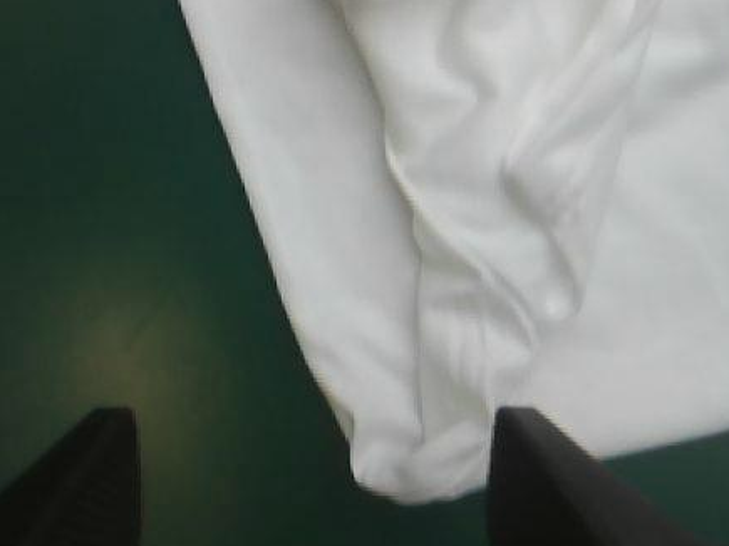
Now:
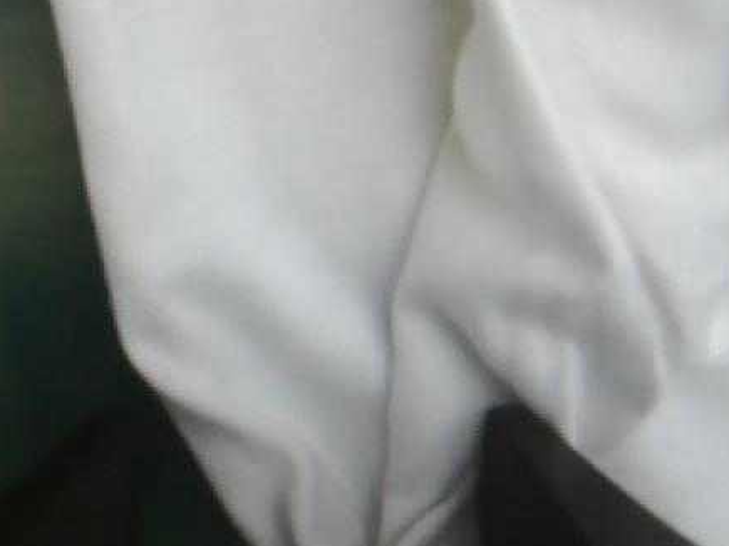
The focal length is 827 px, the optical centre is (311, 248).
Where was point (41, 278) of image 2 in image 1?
[279, 353]
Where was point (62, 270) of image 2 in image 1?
[287, 348]
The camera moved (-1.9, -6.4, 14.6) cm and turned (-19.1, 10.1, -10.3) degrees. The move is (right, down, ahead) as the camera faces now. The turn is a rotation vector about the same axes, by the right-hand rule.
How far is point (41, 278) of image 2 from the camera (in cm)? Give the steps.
In image 1: (279, 353)
Lens distortion: small
Corrected for the turn = (279, 353) rotated by (19.1, -10.1, 10.3) degrees = (135, 53)
Shift in y = 53 - 278 = -225 px
Pixels from centre = 53 - 248 = -195 px
Depth = (focal length * move down - pixels from centre * move ahead) / shift = (827 * (-6.4) - (-195) * 14.6) / (-225) = (-5292.8 - (-2847)) / (-225) = -2445.8 / (-225) = 10.9 cm
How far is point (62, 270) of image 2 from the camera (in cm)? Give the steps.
In image 1: (287, 348)
Lens distortion: small
Corrected for the turn = (287, 348) rotated by (19.1, -10.1, 10.3) degrees = (144, 49)
Shift in y = 49 - 270 = -221 px
Pixels from centre = 49 - 248 = -199 px
Depth = (focal length * move down - pixels from centre * move ahead) / shift = (827 * (-6.4) - (-199) * 14.6) / (-221) = (-5292.8 - (-2905.4)) / (-221) = -2387.4 / (-221) = 10.8 cm
